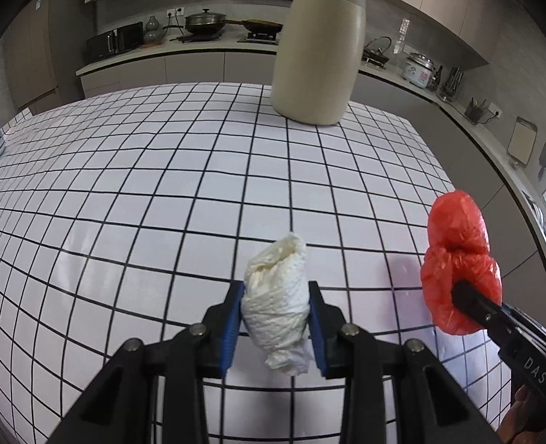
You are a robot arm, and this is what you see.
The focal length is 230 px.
[request] Taking the point at x=386, y=303 as the reference, how far behind it is the grid-pattern table at pixel x=133, y=201 in depth? Use a full sentence.
[reply] The camera's distance to the grid-pattern table at pixel x=133, y=201 is greater than its distance to the point at x=386, y=303 by 3.0 centimeters.
[request] Please tell me the depth of the point at x=411, y=213 as seen from the camera. Use a full sentence.
[reply] Seen from the camera, the point at x=411, y=213 lies at a depth of 23.4 centimeters.
[request] I'd like to know the distance between the point at x=335, y=282 and the point at x=386, y=303. Use a full sentence.
[reply] The distance from the point at x=335, y=282 to the point at x=386, y=303 is 5.1 centimeters.
[request] Work out whether the point at x=335, y=282 or the point at x=427, y=260 is the more distant one. Use a full sentence.
[reply] Depth comparison of the point at x=335, y=282 and the point at x=427, y=260: the farther is the point at x=335, y=282.
[request] How far into the scene is the point at x=303, y=85, counting from the camera? Use a full sentence.
[reply] From where the picture was taken, the point at x=303, y=85 is about 27.2 centimeters away.
[request] closer one? the point at x=325, y=121 / the point at x=257, y=393
Use a full sentence.
[reply] Checking the point at x=325, y=121 against the point at x=257, y=393, the one with less depth is the point at x=257, y=393.
